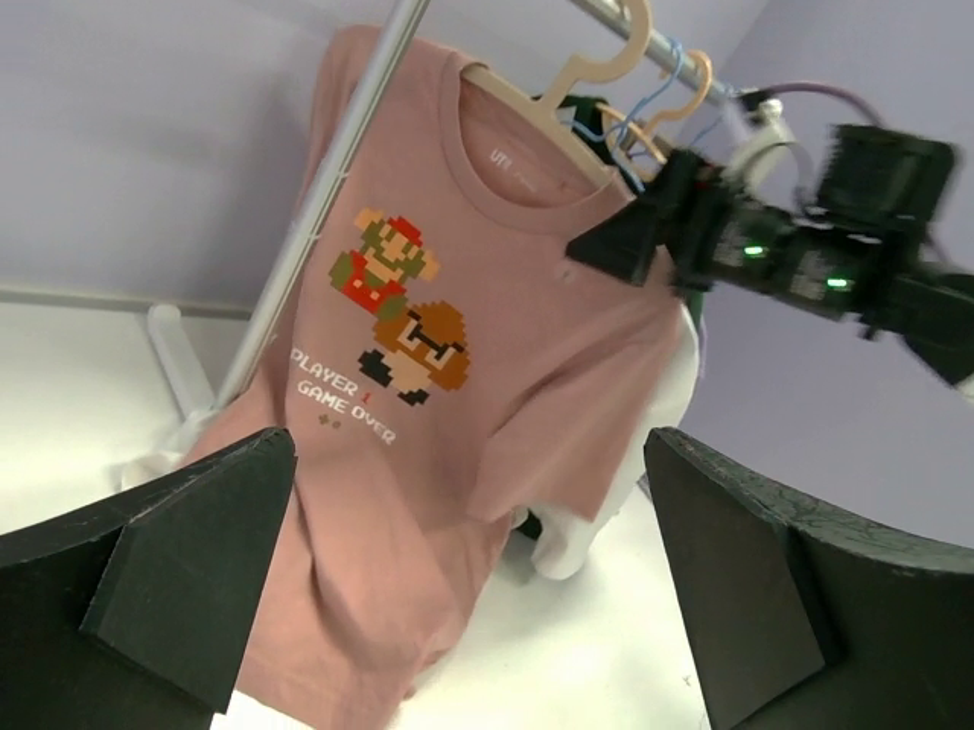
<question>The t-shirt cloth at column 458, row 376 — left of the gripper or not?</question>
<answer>yes</answer>
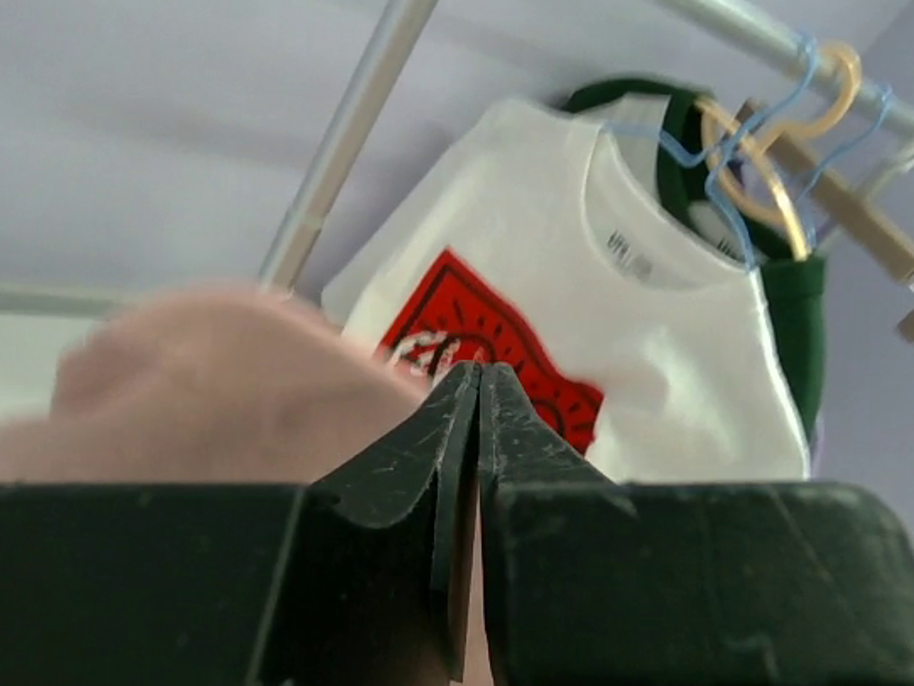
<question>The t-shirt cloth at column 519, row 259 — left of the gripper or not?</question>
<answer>no</answer>
